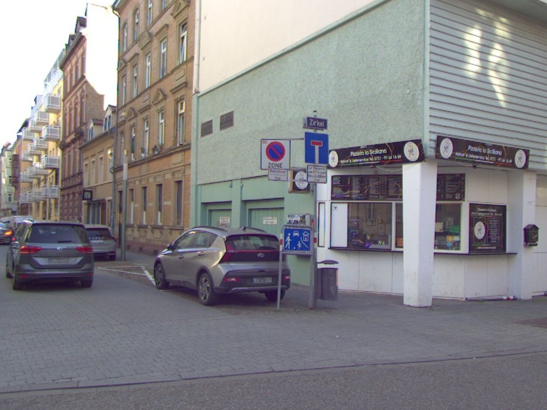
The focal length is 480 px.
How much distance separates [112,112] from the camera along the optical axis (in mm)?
30815

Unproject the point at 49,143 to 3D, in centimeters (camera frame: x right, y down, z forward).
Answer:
(-2375, -629, 5031)

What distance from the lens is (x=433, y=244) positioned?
38.0 ft

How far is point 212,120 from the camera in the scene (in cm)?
1752

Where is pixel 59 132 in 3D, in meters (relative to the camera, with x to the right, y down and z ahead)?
(-20.24, -6.62, 44.95)

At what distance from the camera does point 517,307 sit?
9769 mm

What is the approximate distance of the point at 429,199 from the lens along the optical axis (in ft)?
33.0

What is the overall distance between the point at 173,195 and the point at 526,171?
13796mm

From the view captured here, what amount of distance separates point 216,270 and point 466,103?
245 inches

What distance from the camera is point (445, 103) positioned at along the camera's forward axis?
397 inches

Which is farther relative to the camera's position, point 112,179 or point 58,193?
point 58,193

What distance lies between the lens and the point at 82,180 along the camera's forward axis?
36475 mm

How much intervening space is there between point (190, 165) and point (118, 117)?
462 inches

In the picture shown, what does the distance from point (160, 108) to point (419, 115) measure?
51.0 ft

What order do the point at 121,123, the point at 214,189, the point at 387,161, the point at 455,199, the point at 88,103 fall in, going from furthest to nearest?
the point at 88,103 → the point at 121,123 → the point at 214,189 → the point at 455,199 → the point at 387,161

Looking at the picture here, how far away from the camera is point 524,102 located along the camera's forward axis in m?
11.5

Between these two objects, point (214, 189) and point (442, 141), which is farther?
point (214, 189)

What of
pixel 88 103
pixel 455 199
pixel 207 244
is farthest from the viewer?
pixel 88 103

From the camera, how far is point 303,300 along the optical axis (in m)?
9.72

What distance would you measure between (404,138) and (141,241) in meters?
17.2

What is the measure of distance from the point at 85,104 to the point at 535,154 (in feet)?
109

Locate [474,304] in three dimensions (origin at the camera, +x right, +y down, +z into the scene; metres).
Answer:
(4.10, 1.97, 10.13)

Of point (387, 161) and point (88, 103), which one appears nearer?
point (387, 161)
